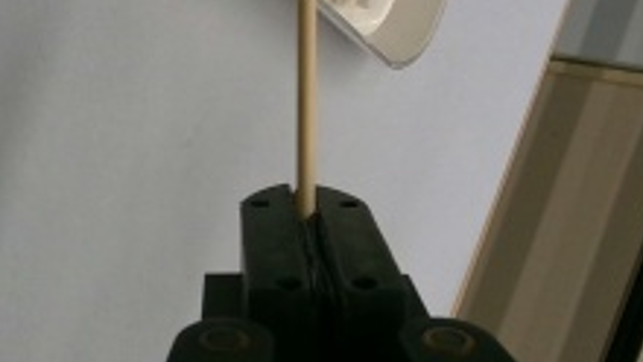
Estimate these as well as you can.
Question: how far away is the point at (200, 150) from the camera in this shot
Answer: 7.0 in.

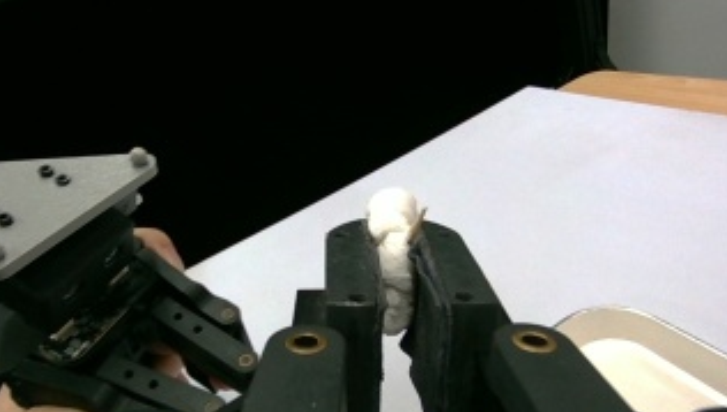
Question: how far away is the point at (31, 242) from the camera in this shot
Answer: 5.5 in.

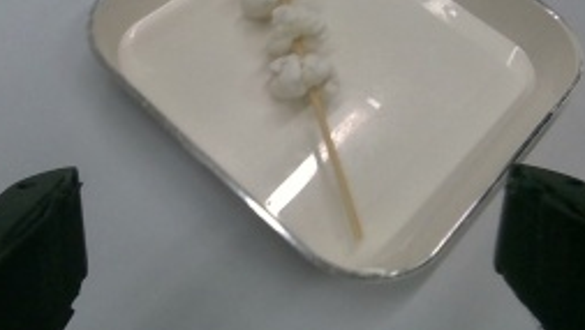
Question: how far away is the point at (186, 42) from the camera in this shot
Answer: 7.7 in.

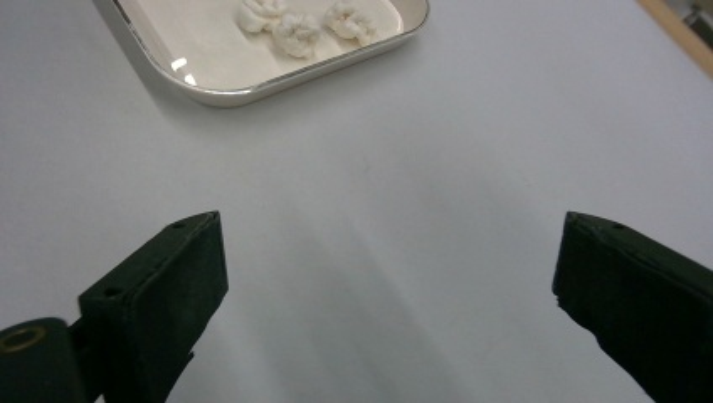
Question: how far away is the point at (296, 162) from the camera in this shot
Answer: 6.4 in.

